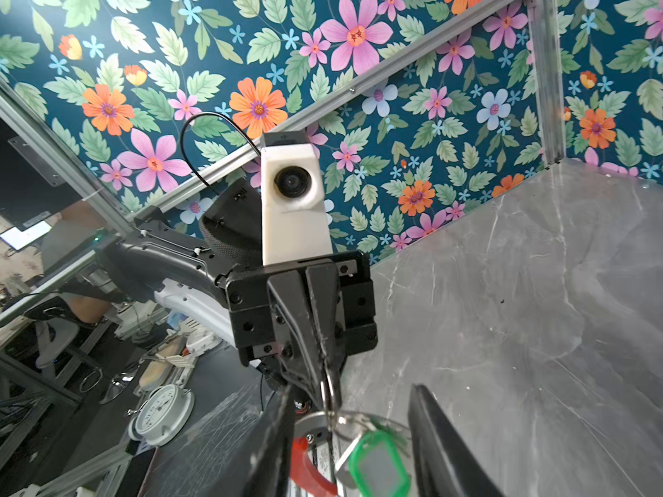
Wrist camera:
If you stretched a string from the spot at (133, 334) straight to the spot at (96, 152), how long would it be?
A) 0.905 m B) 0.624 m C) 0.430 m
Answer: A)
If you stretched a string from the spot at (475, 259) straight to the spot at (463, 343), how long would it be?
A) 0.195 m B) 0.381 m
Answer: A)
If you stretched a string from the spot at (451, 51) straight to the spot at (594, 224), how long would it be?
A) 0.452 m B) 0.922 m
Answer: A)
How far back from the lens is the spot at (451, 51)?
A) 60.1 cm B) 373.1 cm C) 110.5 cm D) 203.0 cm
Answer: A)
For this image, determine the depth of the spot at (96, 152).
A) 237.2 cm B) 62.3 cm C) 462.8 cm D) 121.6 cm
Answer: B)
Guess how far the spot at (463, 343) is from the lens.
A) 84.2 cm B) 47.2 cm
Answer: B)
